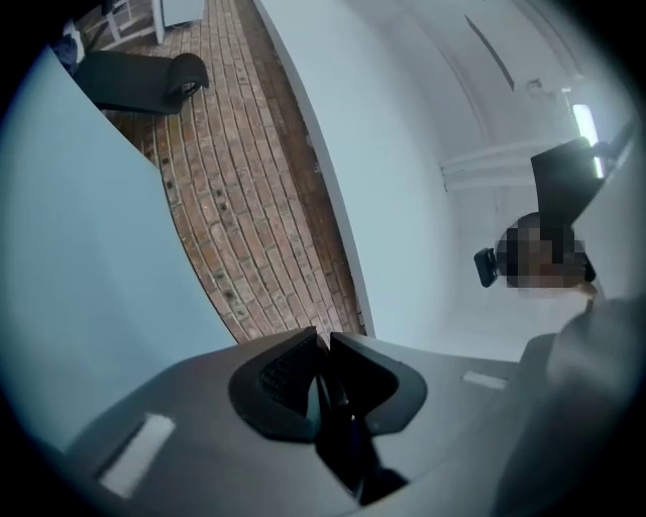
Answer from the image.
depth reading for point (435, 264) (centimeters) = 116.6
point (226, 205) depth from viewpoint (centimeters) = 53.4
point (440, 180) depth (centimeters) = 113.5
camera depth of point (347, 302) (centimeters) = 90.0
foreground pick, point (330, 144) vs point (447, 245) = point (330, 144)
